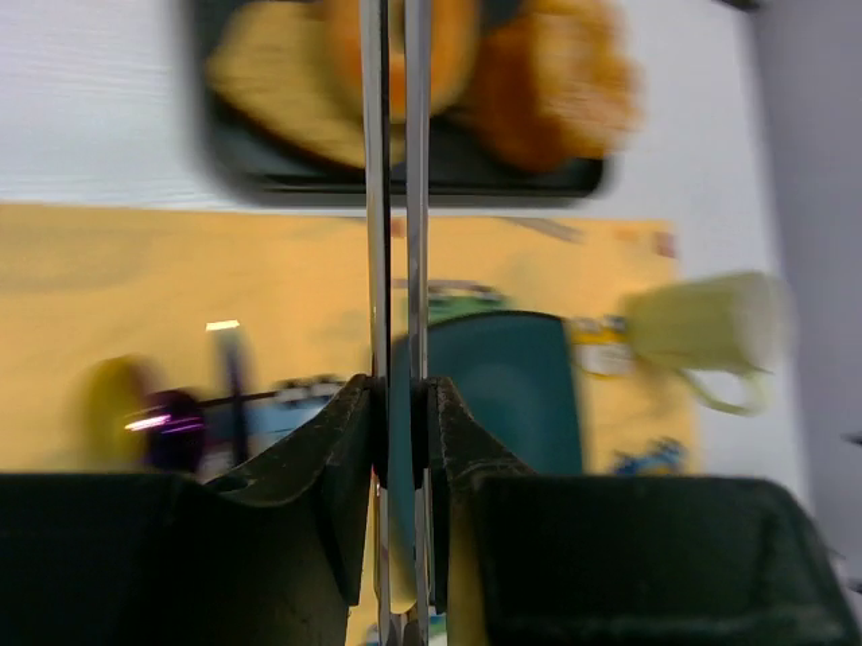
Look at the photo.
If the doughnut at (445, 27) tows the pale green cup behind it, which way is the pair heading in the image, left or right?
Left.
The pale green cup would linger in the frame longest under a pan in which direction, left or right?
Right.
